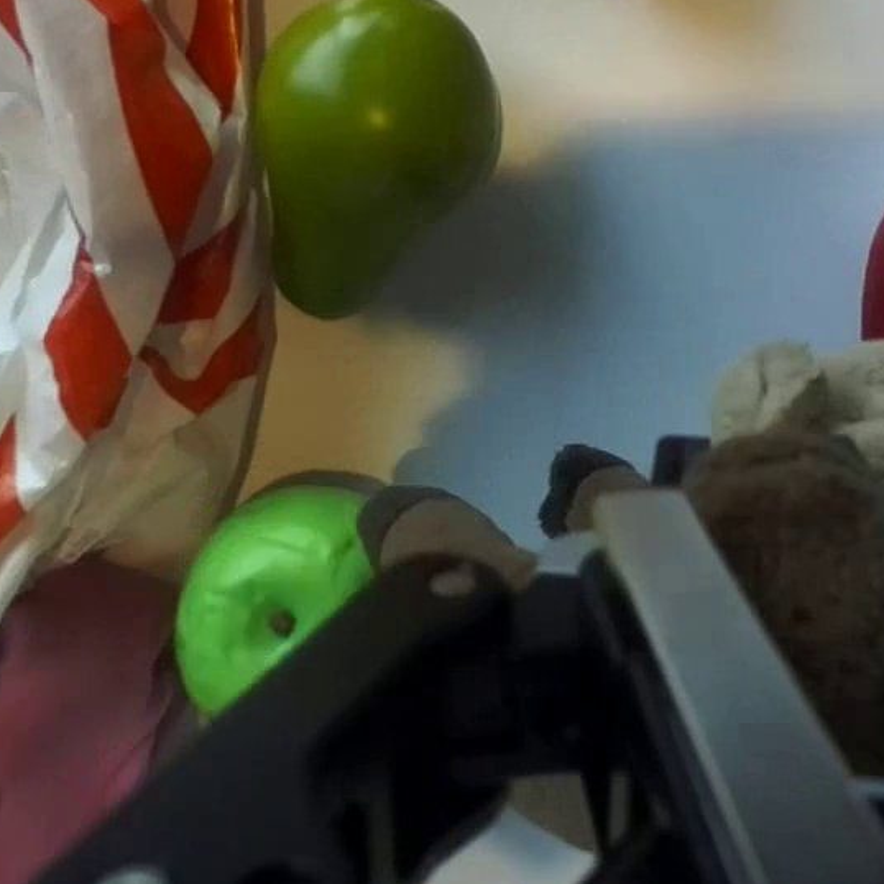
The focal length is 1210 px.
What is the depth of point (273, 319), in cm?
37.3
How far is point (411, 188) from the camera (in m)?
0.321
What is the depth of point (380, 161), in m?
0.315
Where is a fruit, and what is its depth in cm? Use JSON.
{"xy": [377, 92], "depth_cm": 31.0}
